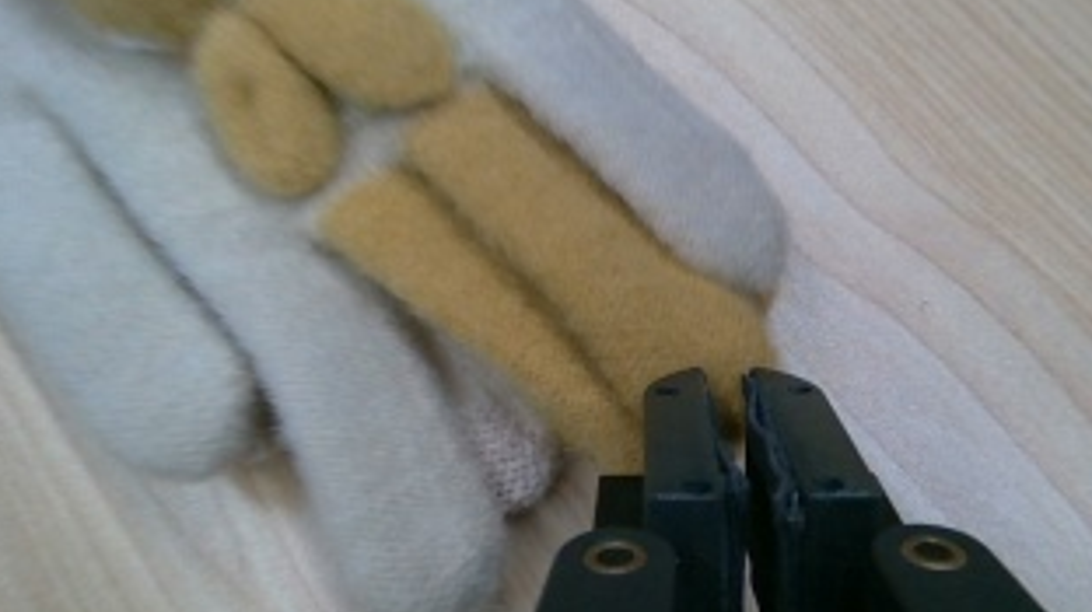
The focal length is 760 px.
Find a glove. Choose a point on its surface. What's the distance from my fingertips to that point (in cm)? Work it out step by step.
Where the fingertips would meet: at (720, 421), depth ≈ 11.2 cm
Glove: at (183, 316), depth ≈ 10.4 cm
Forward = object depth - fingertip depth = 10.4 - 11.2 = -0.8 cm
Right of the fingertips ≈ -7.4 cm
Down from the fingertips ≈ -1.5 cm
Straight-line distance = √(forward² + right² + down²) = √((-0.8)² + (-7.4)² + (-1.5)²) = 7.6 cm
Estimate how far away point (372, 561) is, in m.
0.10
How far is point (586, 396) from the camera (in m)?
0.10
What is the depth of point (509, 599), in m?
0.12
